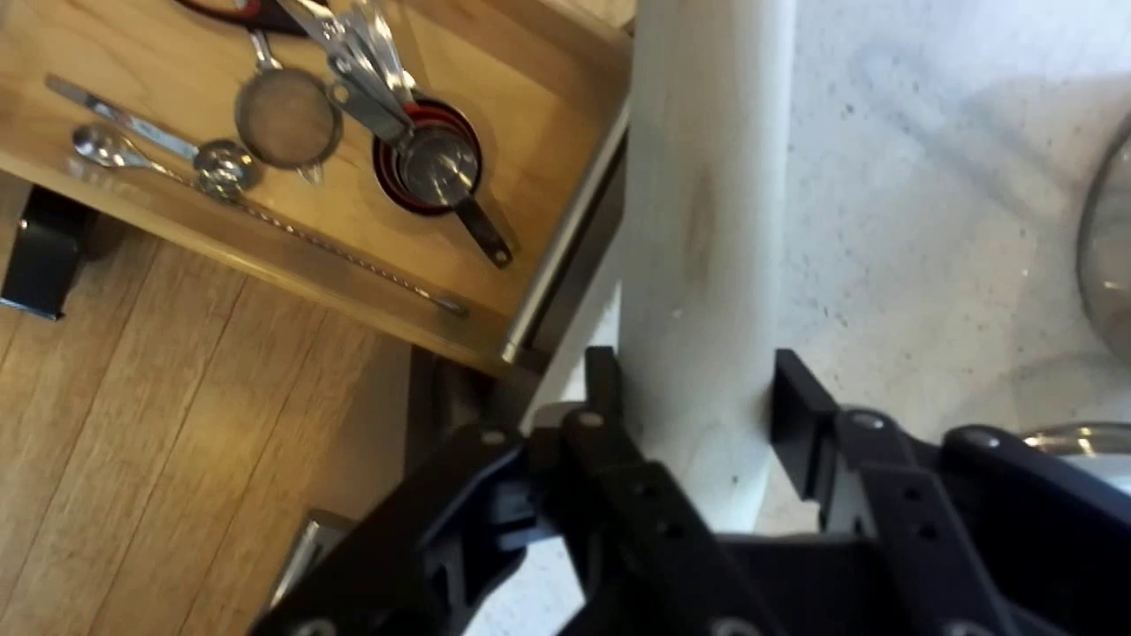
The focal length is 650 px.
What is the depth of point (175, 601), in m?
1.23
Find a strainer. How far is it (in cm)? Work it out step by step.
Pixel: (288, 117)
Endpoints: (263, 163), (302, 69)
Size in the image = sqrt((302 - 263)^2 + (163 - 69)^2) = 102 px
Physical size: about 7.8 cm
Distance = focal length * physical size / size in the image = 650 * 7.8 / 102 = 49.7 cm
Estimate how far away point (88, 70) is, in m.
0.47
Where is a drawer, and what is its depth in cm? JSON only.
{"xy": [547, 115], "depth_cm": 55.8}
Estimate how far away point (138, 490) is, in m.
1.17
